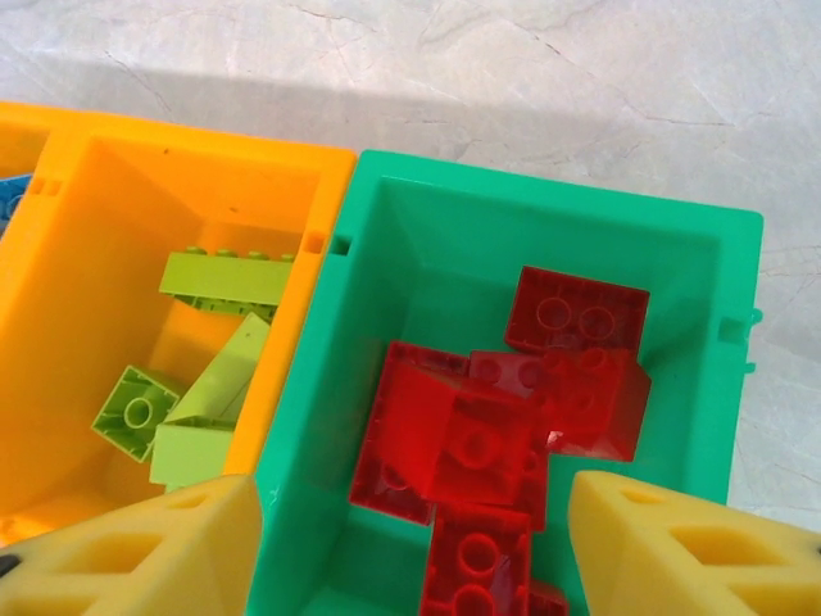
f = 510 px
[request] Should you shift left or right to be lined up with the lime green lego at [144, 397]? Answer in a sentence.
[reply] Relative to the gripper, the lime green lego at [144, 397] is on the left.
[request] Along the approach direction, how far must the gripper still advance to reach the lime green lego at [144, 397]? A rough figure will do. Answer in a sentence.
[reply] To be level with the lime green lego at [144, 397], the gripper must still advance 11cm.
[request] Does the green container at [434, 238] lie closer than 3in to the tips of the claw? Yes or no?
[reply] No
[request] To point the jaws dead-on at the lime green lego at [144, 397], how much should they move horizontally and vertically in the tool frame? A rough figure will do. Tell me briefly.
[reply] The gripper should go 12cm to the left and 6cm down.
